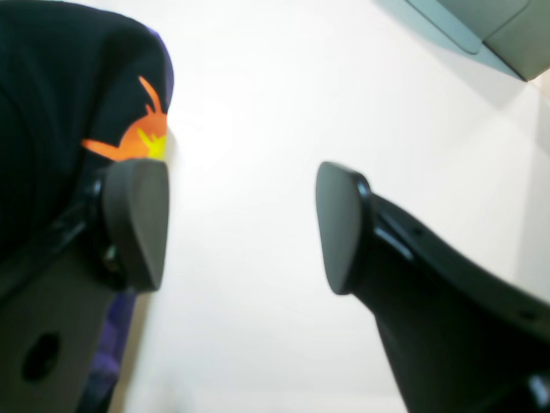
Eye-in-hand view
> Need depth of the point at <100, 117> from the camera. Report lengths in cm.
about 15.9 cm
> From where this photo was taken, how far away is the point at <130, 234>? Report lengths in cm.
about 7.5 cm
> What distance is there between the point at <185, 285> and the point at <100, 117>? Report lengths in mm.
about 117 mm
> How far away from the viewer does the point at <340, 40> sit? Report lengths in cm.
about 36.6 cm
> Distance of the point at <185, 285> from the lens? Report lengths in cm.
about 20.7 cm
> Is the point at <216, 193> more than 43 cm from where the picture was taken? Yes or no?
no
